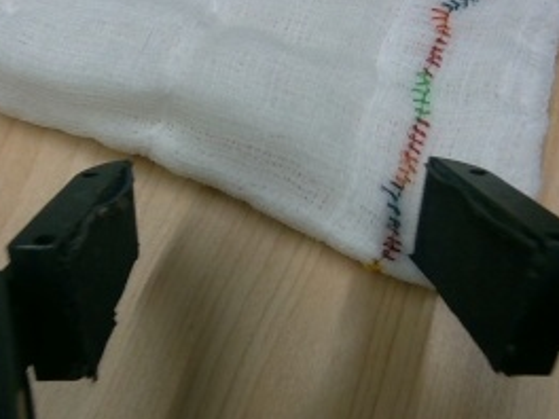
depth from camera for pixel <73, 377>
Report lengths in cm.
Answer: 7.1
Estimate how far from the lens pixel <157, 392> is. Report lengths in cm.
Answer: 10.1
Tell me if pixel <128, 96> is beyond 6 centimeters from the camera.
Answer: yes
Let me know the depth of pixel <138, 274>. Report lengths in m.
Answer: 0.110
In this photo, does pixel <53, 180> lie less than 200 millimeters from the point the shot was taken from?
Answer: yes
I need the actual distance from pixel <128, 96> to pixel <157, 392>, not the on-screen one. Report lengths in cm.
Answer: 6.9
